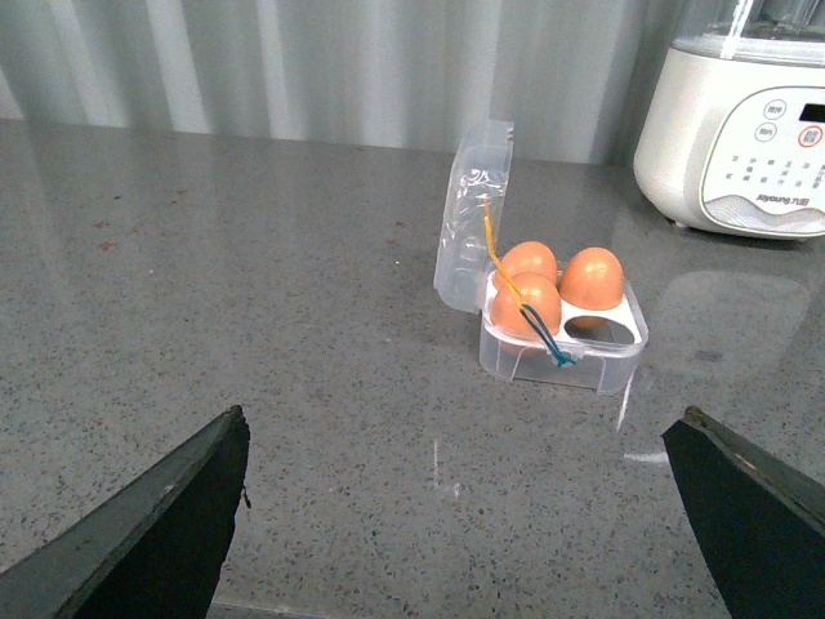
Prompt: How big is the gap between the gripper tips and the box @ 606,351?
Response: 0.221 metres

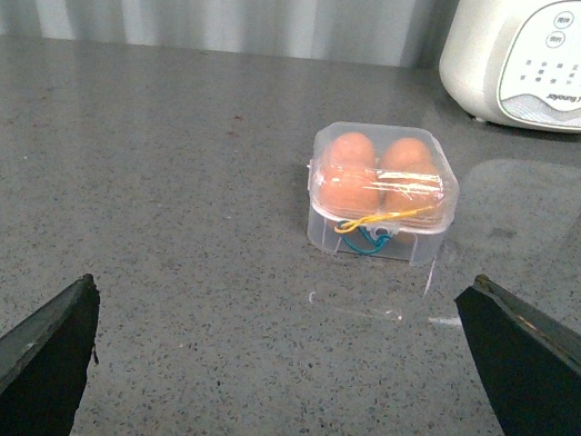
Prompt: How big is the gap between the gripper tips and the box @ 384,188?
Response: 0.214 metres

